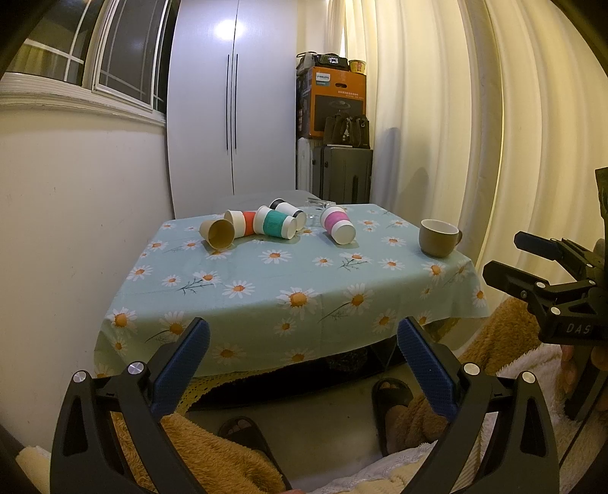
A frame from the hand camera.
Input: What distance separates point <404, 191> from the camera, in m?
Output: 1.212 meters
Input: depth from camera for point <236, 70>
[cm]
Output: 129.3 centimeters
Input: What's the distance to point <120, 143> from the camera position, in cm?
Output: 73.5 centimeters
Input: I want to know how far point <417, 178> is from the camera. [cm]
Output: 115.1 centimeters
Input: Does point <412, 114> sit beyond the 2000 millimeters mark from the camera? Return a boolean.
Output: False
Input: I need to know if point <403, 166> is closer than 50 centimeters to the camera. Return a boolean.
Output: False
